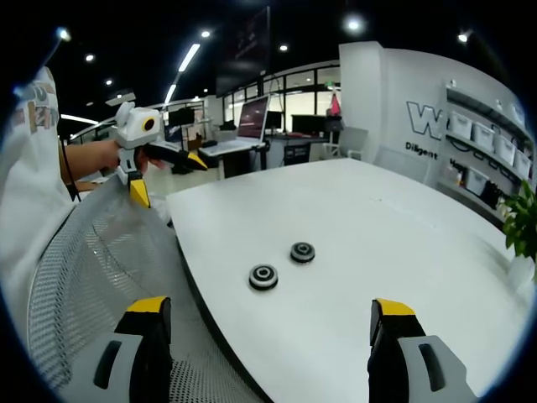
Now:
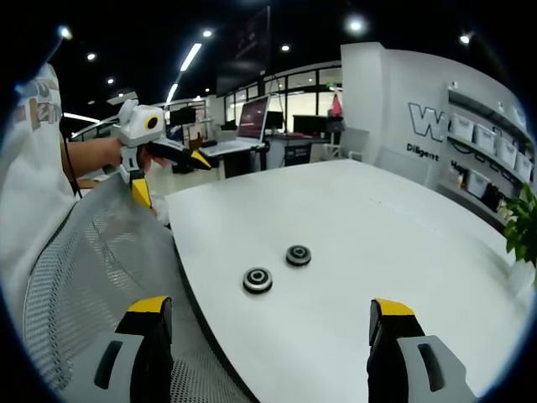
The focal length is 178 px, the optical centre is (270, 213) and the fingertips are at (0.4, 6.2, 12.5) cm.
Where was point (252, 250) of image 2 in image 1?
[254, 249]
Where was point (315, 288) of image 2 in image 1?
[319, 284]
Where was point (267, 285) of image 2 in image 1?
[272, 282]
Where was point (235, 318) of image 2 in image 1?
[242, 315]
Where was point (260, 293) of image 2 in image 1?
[266, 289]
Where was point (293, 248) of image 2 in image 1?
[297, 245]
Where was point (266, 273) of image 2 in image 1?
[271, 269]
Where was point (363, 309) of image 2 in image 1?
[364, 309]
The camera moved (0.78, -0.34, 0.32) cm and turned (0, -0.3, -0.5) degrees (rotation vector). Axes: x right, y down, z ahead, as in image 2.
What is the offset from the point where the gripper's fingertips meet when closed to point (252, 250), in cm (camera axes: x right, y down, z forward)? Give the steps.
Same point in image 1: (254, 249)
Lens distortion: small
Without the rotation = (254, 249) rotated by (0, 0.3, 0.5) degrees = (255, 249)
Shift in x = 255 − 252 = 3 px, too small to triangulate
Depth ≈ 32.6 cm
Right of the camera ≈ -3.4 cm
Down from the camera ≈ 7.0 cm
Offset = (right, down, depth) − fingertips = (-3.4, 7.0, 32.6) − (0.4, 6.2, 12.5) = (-3.8, 0.8, 20.1) cm
Would closing now pinch that exact spot? no
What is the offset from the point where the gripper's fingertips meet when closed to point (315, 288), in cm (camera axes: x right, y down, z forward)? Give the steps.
Same point in image 1: (319, 284)
Lens distortion: small
Without the rotation = (319, 284) rotated by (0, 0.3, 0.5) degrees = (319, 285)
Shift in x = 319 − 315 = 4 px, too small to triangulate
Depth ≈ 24.9 cm
Right of the camera ≈ 6.8 cm
Down from the camera ≈ 11.5 cm
Offset = (right, down, depth) − fingertips = (6.8, 11.5, 24.9) − (0.4, 6.2, 12.5) = (6.4, 5.3, 12.4) cm
Would closing now pinch that exact spot? no
